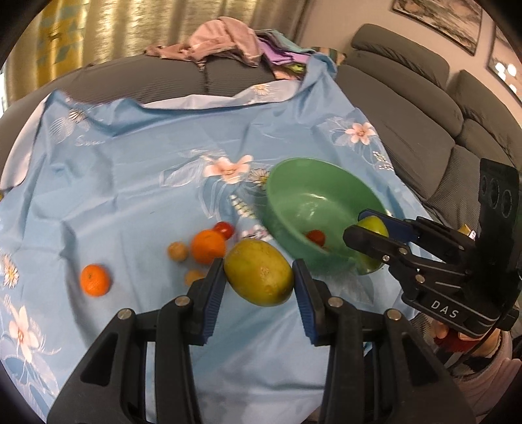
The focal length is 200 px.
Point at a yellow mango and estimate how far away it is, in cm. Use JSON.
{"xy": [258, 276], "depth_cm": 9.9}
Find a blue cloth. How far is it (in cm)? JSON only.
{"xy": [130, 182], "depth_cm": 27.8}
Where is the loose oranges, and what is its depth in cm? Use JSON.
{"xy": [208, 245], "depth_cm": 23.4}
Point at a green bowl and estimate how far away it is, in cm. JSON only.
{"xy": [286, 182], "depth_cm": 33.7}
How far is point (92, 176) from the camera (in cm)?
25.5
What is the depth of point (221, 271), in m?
0.102
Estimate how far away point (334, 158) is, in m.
0.553
